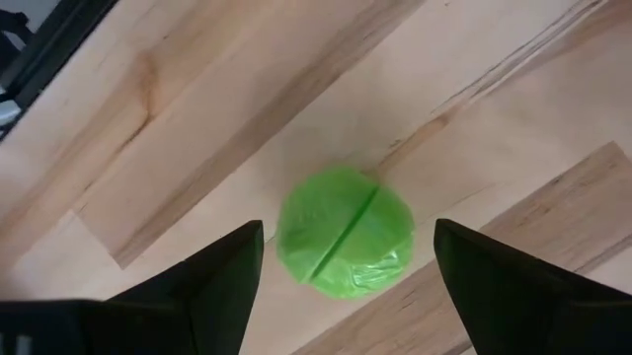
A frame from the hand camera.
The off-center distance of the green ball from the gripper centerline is 0.2 cm to the left.
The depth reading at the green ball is 11.5 cm.
